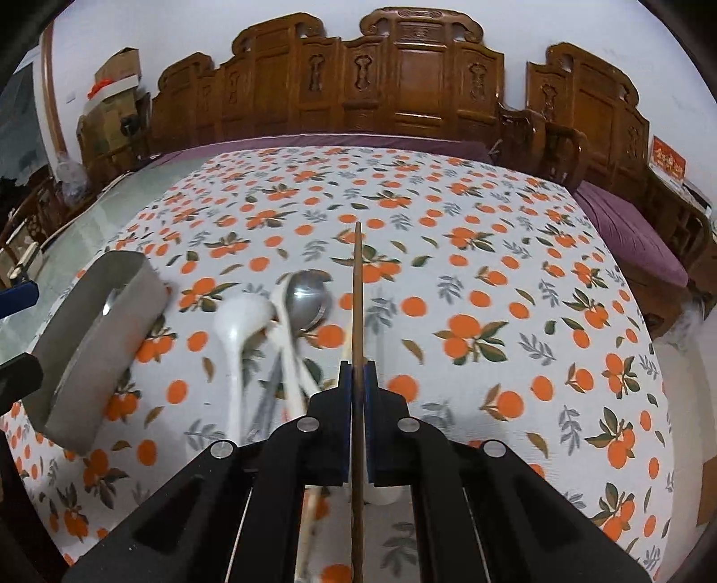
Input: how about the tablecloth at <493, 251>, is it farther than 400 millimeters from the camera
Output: no
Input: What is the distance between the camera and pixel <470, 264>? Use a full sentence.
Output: Pixel <470, 264> is at a depth of 261 millimeters.
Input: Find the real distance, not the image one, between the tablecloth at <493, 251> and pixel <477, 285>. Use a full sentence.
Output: The segment joining the tablecloth at <493, 251> and pixel <477, 285> has a length of 66 millimeters.
